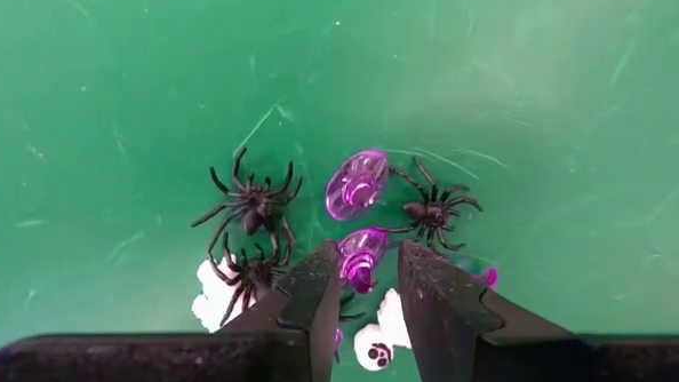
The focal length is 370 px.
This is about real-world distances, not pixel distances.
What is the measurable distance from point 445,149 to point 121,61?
0.10 meters

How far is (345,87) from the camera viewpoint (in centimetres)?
11.0

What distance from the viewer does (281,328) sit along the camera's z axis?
2.31 inches

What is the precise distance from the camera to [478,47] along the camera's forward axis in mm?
111

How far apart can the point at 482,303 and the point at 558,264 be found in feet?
0.27

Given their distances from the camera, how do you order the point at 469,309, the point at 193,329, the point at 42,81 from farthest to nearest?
the point at 193,329 > the point at 42,81 > the point at 469,309

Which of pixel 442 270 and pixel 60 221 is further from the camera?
pixel 60 221

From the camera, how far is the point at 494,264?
12.9 cm

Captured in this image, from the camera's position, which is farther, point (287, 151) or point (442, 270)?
point (287, 151)

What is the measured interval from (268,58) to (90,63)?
0.05 meters

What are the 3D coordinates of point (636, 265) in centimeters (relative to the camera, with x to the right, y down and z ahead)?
(10.9, 2.8, 13.6)

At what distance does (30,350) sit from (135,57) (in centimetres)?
9.0

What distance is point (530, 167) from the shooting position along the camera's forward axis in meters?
0.12

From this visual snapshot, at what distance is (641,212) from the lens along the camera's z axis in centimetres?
13.1

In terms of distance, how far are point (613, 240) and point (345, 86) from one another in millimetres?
110

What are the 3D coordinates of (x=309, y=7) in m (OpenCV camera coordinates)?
(-0.009, -0.052, 0.104)

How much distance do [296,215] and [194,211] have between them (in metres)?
0.03

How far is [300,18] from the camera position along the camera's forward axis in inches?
4.09

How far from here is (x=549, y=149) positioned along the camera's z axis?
0.397ft

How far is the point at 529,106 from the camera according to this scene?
0.384ft

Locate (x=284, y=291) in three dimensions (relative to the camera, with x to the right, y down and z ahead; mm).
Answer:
(-11, 20, 72)

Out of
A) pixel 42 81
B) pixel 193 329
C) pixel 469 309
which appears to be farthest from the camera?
pixel 193 329

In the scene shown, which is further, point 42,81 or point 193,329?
point 193,329
